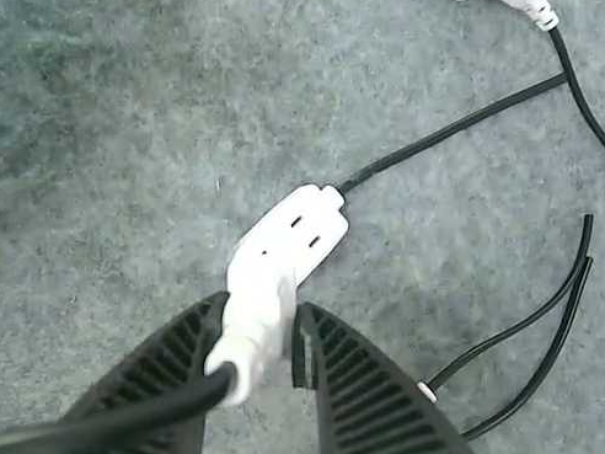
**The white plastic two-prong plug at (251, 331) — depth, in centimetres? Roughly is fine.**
About 11 centimetres.

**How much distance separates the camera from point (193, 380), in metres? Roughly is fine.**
Somewhere near 0.10 metres.

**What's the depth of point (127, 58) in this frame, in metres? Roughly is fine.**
Depth: 0.24 metres.

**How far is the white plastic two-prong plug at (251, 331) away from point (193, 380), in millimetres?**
About 16 millimetres, straight-line.

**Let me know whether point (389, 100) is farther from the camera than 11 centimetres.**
yes

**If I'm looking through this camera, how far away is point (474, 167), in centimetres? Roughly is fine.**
27 centimetres, roughly.

